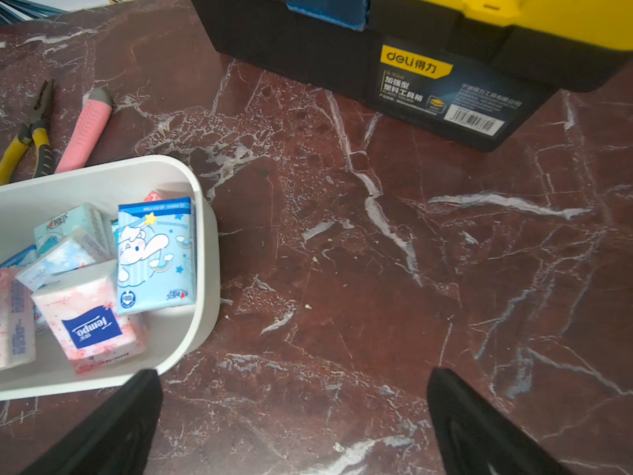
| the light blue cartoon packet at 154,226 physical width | 5.4 cm |
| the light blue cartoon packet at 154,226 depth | 20.7 cm |
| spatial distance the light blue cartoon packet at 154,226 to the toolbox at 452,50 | 23.4 cm |
